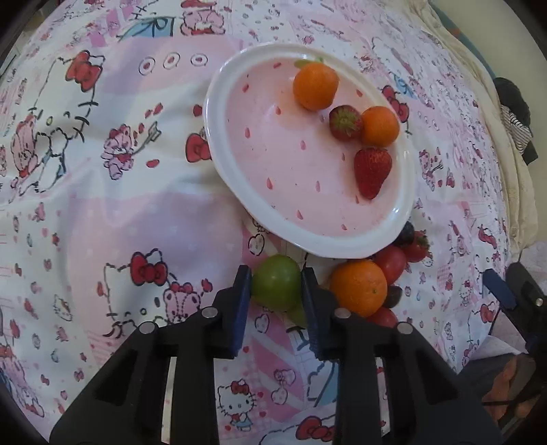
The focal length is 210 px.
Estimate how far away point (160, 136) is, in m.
0.118
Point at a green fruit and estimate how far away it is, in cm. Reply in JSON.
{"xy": [276, 282], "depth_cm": 11.1}
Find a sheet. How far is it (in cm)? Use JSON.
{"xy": [102, 205], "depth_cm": 9.2}
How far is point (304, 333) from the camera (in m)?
0.130
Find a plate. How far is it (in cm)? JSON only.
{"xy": [219, 137], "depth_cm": 11.6}
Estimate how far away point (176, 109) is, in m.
0.122
